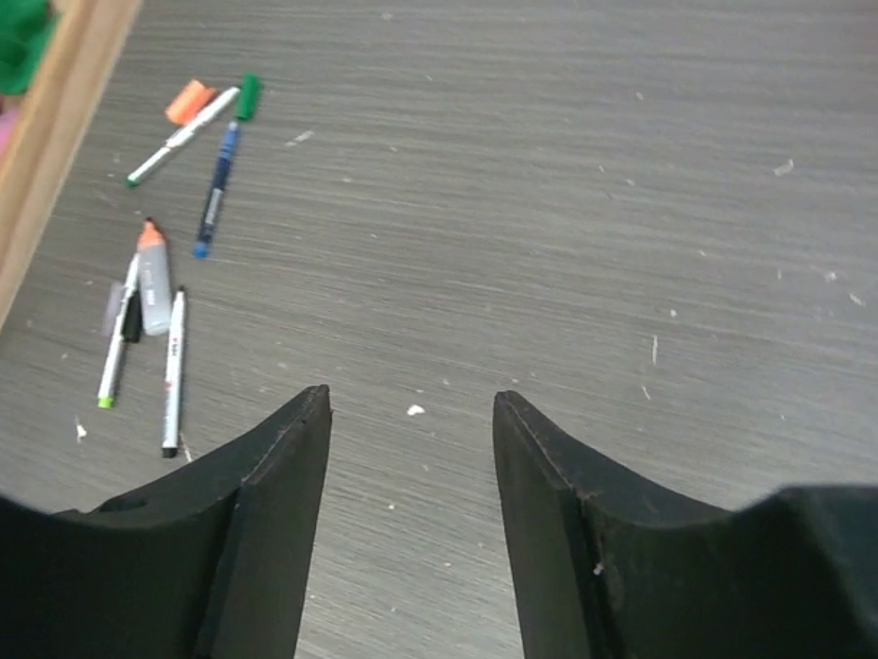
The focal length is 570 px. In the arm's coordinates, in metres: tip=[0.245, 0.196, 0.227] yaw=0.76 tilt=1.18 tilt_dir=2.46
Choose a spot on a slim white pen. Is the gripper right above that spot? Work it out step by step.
Slim white pen: at (113, 362)
Where the gripper would land: (520, 459)
Gap right in the picture ≈ -0.313 m
Gap up in the picture ≈ 0.080 m
Picture right, in the arm's axes = (cos(yaw), sin(yaw)) = (cos(0.76), sin(0.76)) = (0.725, 0.689)
Picture up, in the arm's axes = (-sin(yaw), cos(yaw)) = (-0.689, 0.725)
Move = gap right × picture right + gap up × picture up = -0.313 × (0.725, 0.689) + 0.080 × (-0.689, 0.725) = (-0.282, -0.158) m
Goal = tip + move = (0.245, 0.196) + (-0.282, -0.158) = (-0.037, 0.038) m
Length of the move = √((-0.282)² + (-0.158)²) = 0.323 m
Lined up (within 0.02 m)? 0.323 ≥ 0.02, so no
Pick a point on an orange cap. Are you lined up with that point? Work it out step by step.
Orange cap: at (197, 94)
Where the gripper would land: (520, 459)
Gap right in the picture ≈ -0.250 m
Gap up in the picture ≈ 0.303 m
Picture right, in the arm's axes = (cos(yaw), sin(yaw)) = (cos(0.76), sin(0.76)) = (0.725, 0.689)
Picture up, in the arm's axes = (-sin(yaw), cos(yaw)) = (-0.689, 0.725)
Move = gap right × picture right + gap up × picture up = -0.250 × (0.725, 0.689) + 0.303 × (-0.689, 0.725) = (-0.390, 0.047) m
Goal = tip + move = (0.245, 0.196) + (-0.390, 0.047) = (-0.145, 0.243) m
Length of the move = √((-0.390)² + 0.047²) = 0.393 m
Lined up (within 0.02 m)? 0.393 ≥ 0.02, so no
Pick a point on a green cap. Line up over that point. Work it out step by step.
Green cap: at (250, 87)
Where the gripper would land: (520, 459)
Gap right in the picture ≈ -0.205 m
Gap up in the picture ≈ 0.305 m
Picture right, in the arm's axes = (cos(yaw), sin(yaw)) = (cos(0.76), sin(0.76)) = (0.725, 0.689)
Picture up, in the arm's axes = (-sin(yaw), cos(yaw)) = (-0.689, 0.725)
Move = gap right × picture right + gap up × picture up = -0.205 × (0.725, 0.689) + 0.305 × (-0.689, 0.725) = (-0.359, 0.080) m
Goal = tip + move = (0.245, 0.196) + (-0.359, 0.080) = (-0.114, 0.276) m
Length of the move = √((-0.359)² + 0.080²) = 0.368 m
Lined up to begin with (within 0.02 m)? 0.368 ≥ 0.02, so no
